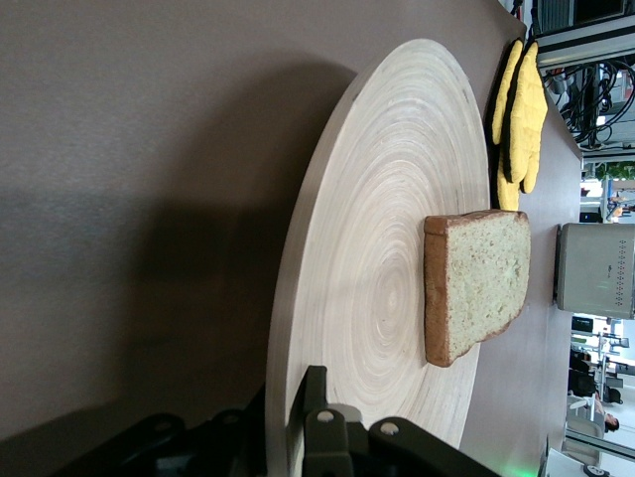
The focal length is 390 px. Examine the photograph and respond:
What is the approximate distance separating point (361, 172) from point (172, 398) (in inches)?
5.60

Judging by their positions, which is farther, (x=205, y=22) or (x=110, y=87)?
(x=205, y=22)

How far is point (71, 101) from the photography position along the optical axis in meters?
0.116

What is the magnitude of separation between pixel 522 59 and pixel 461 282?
37.9 centimetres

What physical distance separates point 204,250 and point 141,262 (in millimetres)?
27

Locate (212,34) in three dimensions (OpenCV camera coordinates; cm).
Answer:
(-4.3, -8.4, 15.4)

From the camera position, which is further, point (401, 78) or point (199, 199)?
point (401, 78)

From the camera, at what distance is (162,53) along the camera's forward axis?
5.42 inches

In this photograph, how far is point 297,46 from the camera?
0.634ft

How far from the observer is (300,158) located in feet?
0.661

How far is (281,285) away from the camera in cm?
12.6

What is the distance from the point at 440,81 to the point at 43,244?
9.21 inches

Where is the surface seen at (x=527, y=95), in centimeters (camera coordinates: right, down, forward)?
(27.2, -19.3, 50.2)

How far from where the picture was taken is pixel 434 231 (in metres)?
0.280

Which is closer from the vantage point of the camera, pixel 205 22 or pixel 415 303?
pixel 205 22

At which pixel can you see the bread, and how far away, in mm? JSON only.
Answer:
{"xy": [481, 283], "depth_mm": 313}

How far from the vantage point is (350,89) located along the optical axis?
0.551 ft

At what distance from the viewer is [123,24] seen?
0.415 ft

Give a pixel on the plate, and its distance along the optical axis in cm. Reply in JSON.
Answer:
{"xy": [387, 229], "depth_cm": 24.7}
